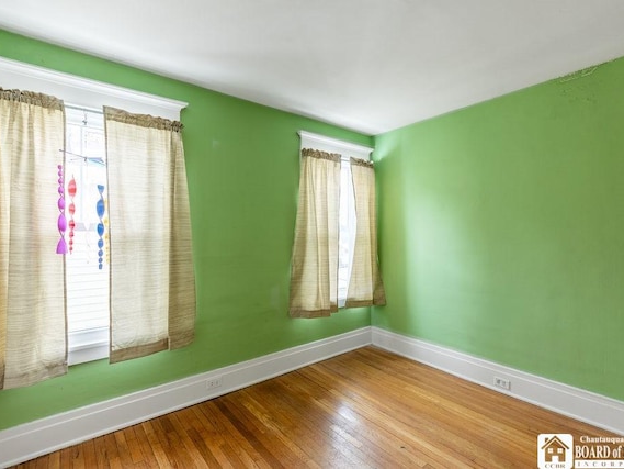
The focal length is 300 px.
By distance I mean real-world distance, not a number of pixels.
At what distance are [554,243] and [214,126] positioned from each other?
292cm

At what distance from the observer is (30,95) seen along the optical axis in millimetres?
1855

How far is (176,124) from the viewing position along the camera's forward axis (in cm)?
231

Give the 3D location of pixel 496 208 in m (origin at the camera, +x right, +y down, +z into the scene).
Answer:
(1.66, -0.24, 2.57)

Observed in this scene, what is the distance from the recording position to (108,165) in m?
2.07

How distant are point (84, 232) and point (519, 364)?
347cm

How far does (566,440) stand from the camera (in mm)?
1867

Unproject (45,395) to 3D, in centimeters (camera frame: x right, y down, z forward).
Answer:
(-166, 101, 194)

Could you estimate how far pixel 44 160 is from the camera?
1885 mm

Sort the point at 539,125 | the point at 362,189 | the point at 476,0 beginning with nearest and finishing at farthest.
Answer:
the point at 476,0, the point at 539,125, the point at 362,189

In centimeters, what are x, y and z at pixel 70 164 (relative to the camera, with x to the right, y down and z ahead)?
(-158, -46, 204)

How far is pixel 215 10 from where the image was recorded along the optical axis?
1.65 metres

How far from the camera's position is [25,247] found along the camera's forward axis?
181cm

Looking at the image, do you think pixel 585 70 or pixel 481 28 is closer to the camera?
pixel 481 28

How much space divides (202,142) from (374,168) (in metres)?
2.06

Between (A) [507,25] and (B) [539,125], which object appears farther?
(B) [539,125]

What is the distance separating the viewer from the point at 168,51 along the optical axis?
6.68 feet

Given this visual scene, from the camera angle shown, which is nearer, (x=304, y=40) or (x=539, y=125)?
(x=304, y=40)

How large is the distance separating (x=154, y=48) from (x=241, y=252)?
1599 millimetres

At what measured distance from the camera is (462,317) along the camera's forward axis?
2.80 metres

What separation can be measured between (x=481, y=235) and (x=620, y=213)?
0.93 metres

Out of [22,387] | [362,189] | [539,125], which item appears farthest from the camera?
[362,189]

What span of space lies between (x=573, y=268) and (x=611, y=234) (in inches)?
13.2
